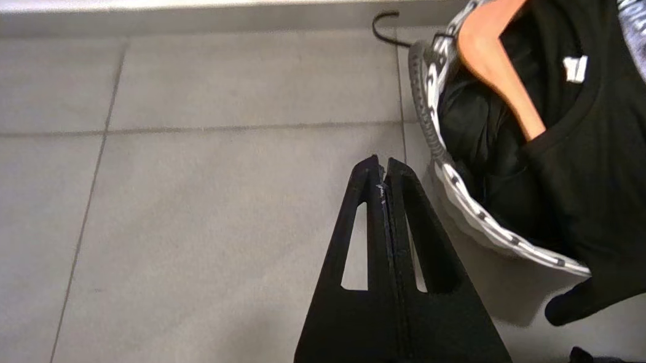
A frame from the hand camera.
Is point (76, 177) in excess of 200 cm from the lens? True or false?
false
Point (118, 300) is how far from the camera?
about 70.2 cm
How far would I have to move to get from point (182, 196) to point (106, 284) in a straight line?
about 19.8 cm
